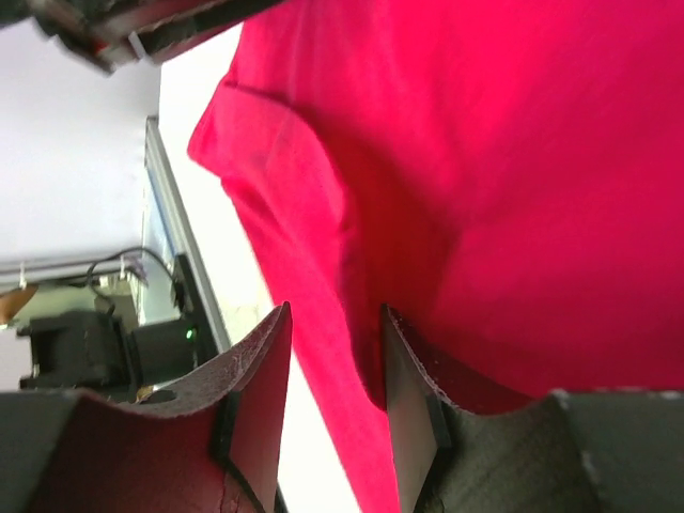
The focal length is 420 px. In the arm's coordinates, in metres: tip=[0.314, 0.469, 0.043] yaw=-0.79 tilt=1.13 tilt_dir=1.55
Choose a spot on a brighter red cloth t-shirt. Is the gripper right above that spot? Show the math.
Brighter red cloth t-shirt: at (460, 162)
Where the gripper would land: (359, 310)
Offset right in the picture ≈ 0.034 m
Offset up in the picture ≈ 0.052 m
Picture right, in the arm's axes = (cos(yaw), sin(yaw)) = (cos(-0.79), sin(-0.79)) = (0.704, -0.710)
Picture up, in the arm's axes = (-sin(yaw), cos(yaw)) = (0.710, 0.704)
Move = offset right · picture right + offset up · picture up = 0.034 · (0.704, -0.710) + 0.052 · (0.710, 0.704) = (0.061, 0.012) m
New position = tip + move = (0.314, 0.469) + (0.061, 0.012) = (0.375, 0.481) m
Length of the move = √(0.061² + 0.012²) = 0.062 m
Lined up (within 0.02 m)? 0.062 ≥ 0.02, so no
